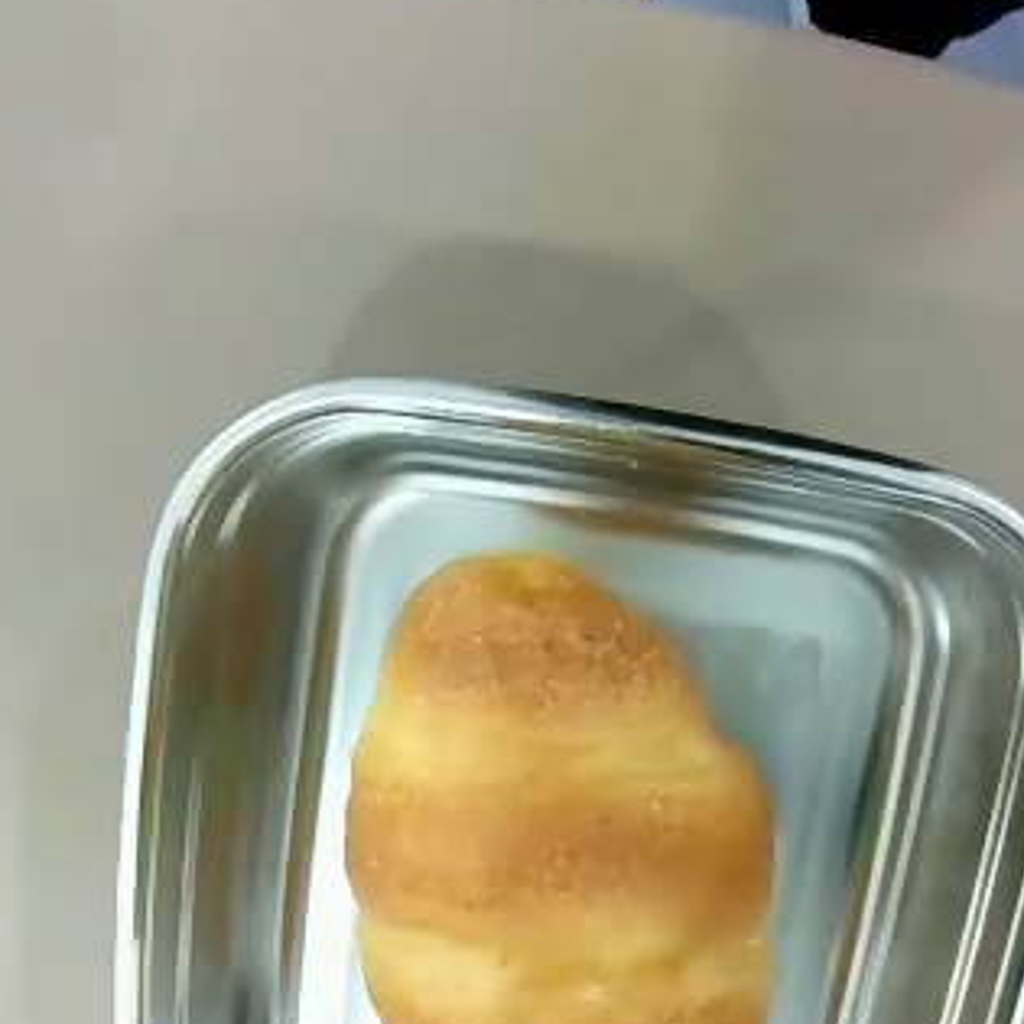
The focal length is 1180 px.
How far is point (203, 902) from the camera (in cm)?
17.8
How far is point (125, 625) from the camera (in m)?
0.205
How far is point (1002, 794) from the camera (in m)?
0.165
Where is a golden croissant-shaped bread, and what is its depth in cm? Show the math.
Pixel: (560, 833)
Edge pixels: (365, 958), (768, 958)
Size in pixels = 768 - 365 = 403 px
Real size ≈ 3.8 cm
Depth = focal length * real size / size in pixels = 1180 * 3.8 / 403 = 11.1 cm
